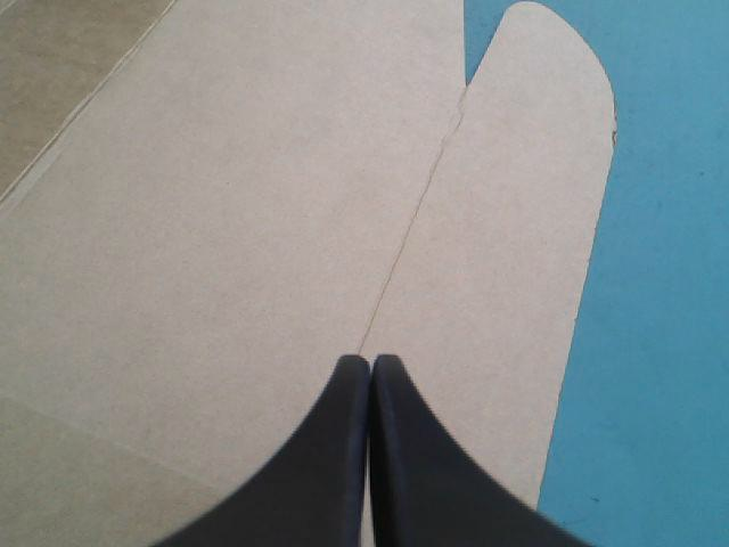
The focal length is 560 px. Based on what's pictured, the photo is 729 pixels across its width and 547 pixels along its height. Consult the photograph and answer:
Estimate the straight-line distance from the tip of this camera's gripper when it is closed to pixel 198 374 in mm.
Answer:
156

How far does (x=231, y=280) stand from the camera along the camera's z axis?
0.28 metres

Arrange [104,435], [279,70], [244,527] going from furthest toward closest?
[279,70] > [104,435] > [244,527]

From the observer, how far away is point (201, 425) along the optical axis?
246mm

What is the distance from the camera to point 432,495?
7.1 cm

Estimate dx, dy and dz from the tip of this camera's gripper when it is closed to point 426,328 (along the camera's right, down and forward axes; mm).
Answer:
(31, 9, 161)

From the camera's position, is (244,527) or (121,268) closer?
(244,527)

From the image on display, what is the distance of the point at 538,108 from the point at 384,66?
0.336 feet

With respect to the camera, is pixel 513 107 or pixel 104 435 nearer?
pixel 104 435

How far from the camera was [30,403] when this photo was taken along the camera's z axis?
241 millimetres

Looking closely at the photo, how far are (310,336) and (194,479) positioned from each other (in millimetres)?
78

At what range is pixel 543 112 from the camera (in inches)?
14.26

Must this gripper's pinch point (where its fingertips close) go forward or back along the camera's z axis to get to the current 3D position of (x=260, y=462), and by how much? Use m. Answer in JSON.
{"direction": "forward", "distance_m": 0.121}

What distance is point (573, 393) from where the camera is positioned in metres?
0.28

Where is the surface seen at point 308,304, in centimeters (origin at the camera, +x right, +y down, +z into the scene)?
(-2.7, 2.9, 27.9)

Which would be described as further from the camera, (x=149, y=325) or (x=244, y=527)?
(x=149, y=325)

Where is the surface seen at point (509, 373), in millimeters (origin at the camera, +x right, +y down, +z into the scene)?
(73, 62, 279)

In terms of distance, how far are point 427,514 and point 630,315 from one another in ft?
0.90

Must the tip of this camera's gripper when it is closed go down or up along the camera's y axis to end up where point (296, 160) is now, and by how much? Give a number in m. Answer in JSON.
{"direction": "up", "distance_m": 0.081}

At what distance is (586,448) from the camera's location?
26.8 cm

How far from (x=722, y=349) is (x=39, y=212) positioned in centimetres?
35.8

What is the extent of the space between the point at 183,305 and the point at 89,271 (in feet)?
0.16

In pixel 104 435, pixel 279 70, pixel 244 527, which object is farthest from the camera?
pixel 279 70

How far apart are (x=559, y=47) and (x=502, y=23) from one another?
4.3 cm

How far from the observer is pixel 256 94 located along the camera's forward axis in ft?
1.09

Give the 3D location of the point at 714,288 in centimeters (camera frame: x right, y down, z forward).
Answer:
(19.7, 2.4, 31.8)

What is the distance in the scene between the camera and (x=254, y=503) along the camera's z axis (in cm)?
6.8
